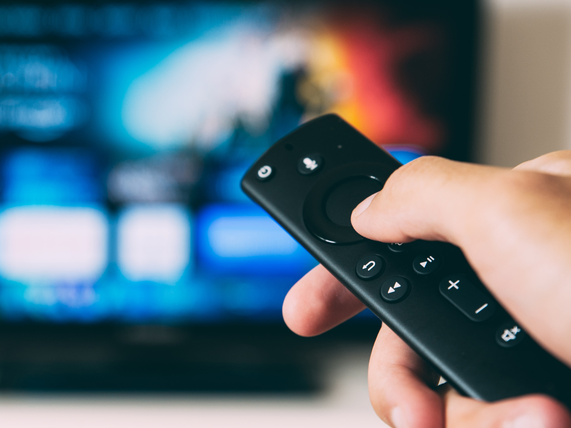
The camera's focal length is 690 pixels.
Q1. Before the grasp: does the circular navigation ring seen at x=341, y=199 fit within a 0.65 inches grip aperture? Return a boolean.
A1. False

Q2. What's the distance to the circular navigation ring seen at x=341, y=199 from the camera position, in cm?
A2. It's 19.9 centimeters away.

